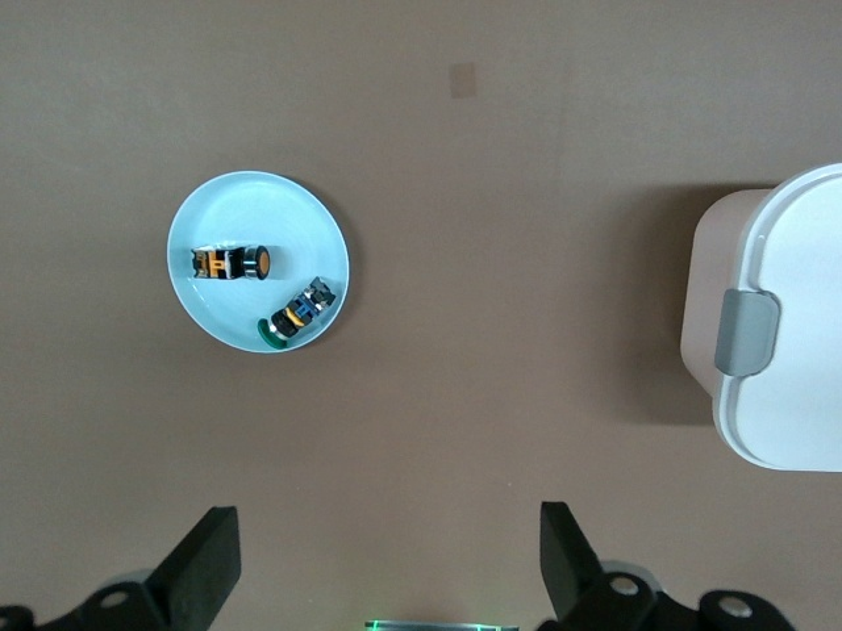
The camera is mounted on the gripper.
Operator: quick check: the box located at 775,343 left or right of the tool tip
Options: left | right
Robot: right
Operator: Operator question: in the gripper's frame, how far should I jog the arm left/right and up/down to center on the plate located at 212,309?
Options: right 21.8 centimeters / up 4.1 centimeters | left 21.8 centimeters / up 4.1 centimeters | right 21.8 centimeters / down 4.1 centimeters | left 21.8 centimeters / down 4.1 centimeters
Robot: left 21.8 centimeters / up 4.1 centimeters
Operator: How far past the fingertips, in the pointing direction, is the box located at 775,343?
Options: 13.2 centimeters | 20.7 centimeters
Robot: 20.7 centimeters
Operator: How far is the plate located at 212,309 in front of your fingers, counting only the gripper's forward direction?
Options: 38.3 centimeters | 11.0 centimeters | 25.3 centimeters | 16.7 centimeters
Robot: 38.3 centimeters
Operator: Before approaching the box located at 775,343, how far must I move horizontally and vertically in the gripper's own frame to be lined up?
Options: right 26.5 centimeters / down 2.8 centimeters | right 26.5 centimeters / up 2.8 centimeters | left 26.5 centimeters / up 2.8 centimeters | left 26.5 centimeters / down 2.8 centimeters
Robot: right 26.5 centimeters / up 2.8 centimeters
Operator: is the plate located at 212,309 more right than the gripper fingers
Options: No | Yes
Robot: No
